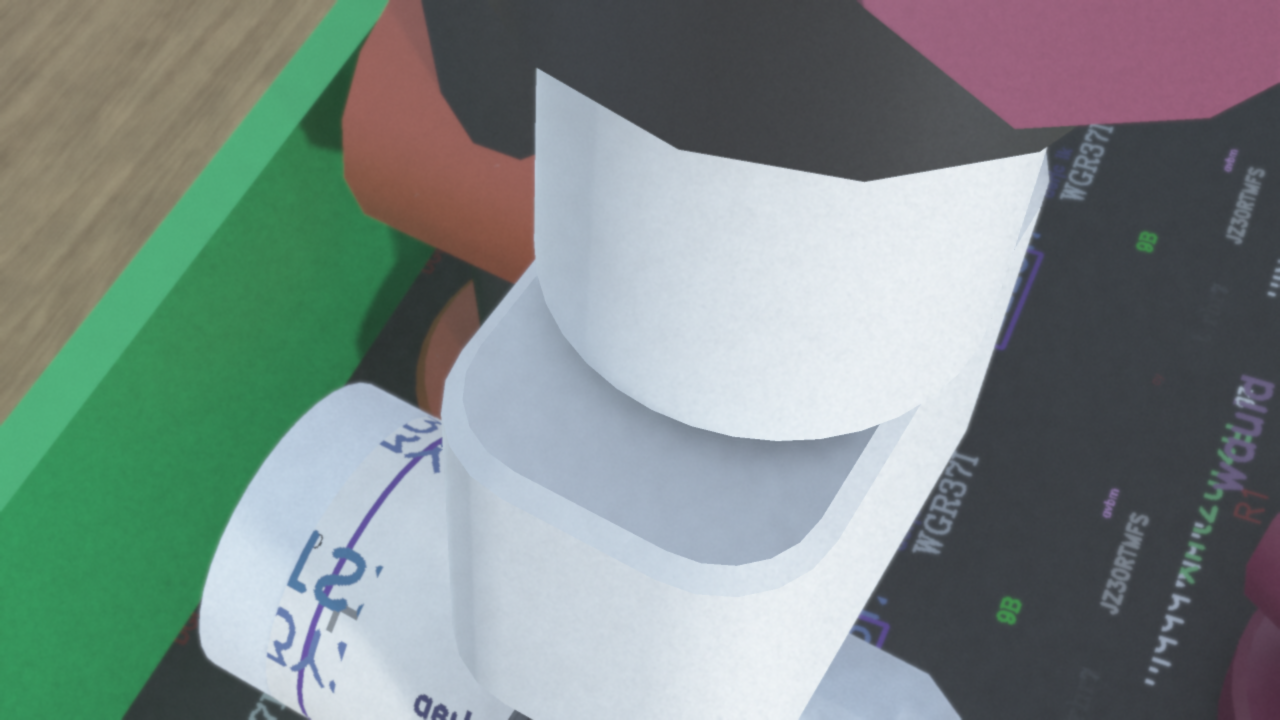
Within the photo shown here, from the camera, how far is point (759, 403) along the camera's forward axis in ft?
0.72

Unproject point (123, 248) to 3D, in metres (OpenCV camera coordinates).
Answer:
(-0.556, -0.120, 2.100)

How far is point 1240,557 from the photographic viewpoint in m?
0.74

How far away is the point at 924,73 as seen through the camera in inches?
6.51

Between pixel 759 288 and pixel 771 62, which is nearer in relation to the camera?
pixel 771 62

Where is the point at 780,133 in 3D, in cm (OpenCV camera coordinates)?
(1.2, -2.0, 17.2)

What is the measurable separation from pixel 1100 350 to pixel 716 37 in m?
0.67

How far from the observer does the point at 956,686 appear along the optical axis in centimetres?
71.5

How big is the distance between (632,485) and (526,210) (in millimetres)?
412

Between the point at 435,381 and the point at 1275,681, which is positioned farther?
the point at 435,381

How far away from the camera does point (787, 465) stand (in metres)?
0.23

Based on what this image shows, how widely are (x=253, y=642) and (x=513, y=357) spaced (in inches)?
5.45

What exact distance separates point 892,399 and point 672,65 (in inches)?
2.69

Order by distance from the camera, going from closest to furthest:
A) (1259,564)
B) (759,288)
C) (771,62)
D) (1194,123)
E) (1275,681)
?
1. (771,62)
2. (759,288)
3. (1259,564)
4. (1275,681)
5. (1194,123)

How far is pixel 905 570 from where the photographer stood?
747 mm

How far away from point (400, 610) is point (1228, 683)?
0.43 m

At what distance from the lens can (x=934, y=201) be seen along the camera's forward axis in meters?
0.20

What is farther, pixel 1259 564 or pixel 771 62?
pixel 1259 564

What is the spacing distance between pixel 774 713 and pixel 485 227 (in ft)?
1.35

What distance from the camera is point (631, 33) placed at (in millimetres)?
170

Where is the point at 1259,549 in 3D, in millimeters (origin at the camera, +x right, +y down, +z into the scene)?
(198, 61, 623)

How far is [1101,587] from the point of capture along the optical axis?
0.74 m

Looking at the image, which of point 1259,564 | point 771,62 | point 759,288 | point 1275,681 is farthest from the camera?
point 1275,681
